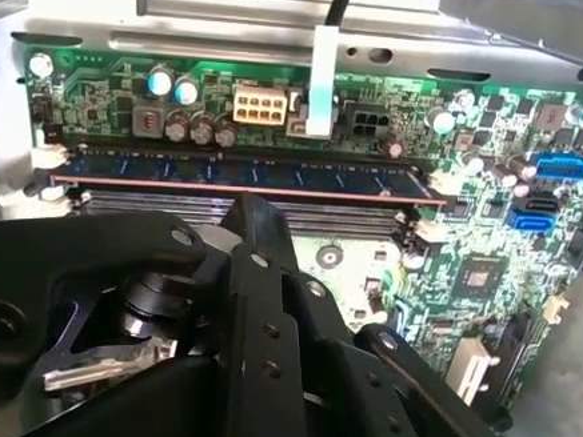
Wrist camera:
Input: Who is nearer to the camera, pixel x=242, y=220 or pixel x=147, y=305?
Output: Pixel x=147, y=305, by the look of it.
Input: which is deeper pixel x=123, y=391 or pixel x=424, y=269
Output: pixel x=424, y=269
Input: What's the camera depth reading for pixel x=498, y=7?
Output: The camera is 16 cm from pixel x=498, y=7.
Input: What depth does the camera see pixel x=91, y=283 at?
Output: The depth is 9 cm.
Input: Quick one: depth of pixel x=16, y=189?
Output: Roughly 21 cm from the viewpoint.
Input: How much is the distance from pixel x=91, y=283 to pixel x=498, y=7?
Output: Estimated: 14 cm.
